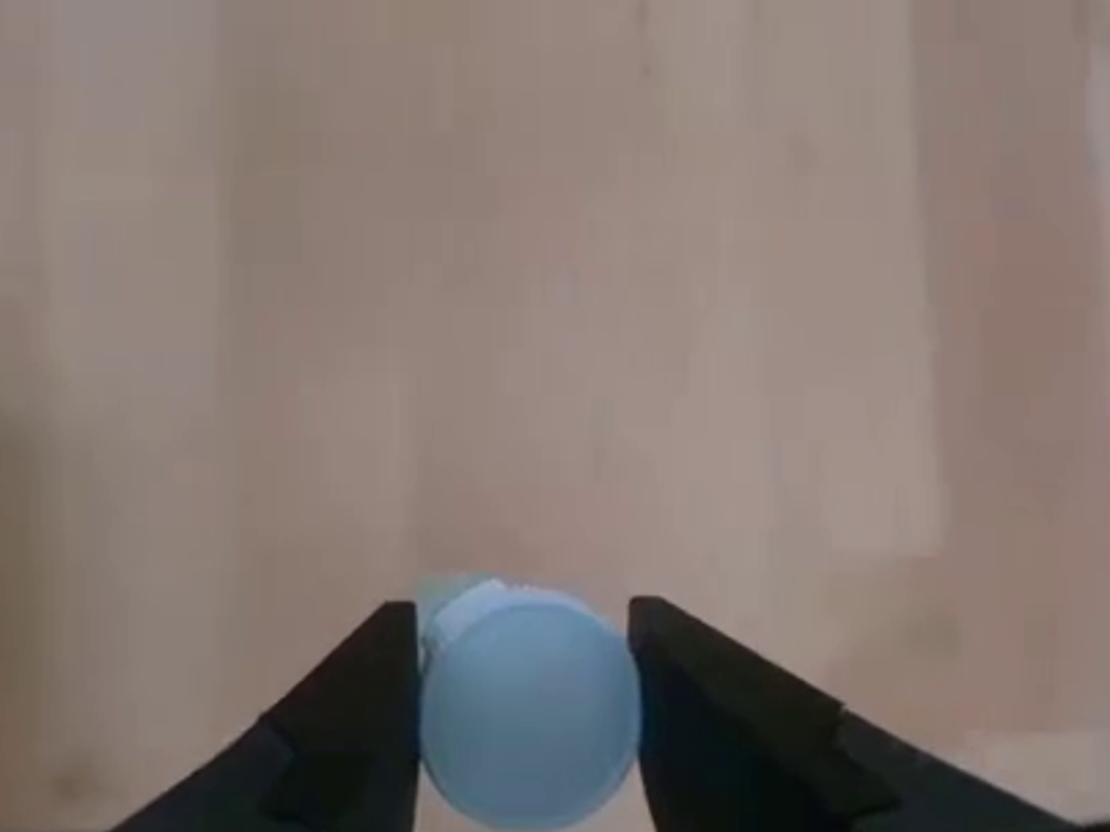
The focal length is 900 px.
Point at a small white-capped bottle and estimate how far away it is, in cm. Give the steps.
Position in the image: (528, 712)
Opposite edges: (526, 584), (531, 829)
Size in the image = sqrt((531 - 526)**2 + (829 - 584)**2) = 245 px
Real size ~ 2.5 cm
Distance from the camera = focal length * real size / size in the image = 900 * 2.5 / 245 = 9.2 cm
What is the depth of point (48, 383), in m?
0.23
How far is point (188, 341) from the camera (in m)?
0.24
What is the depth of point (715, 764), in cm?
8.3
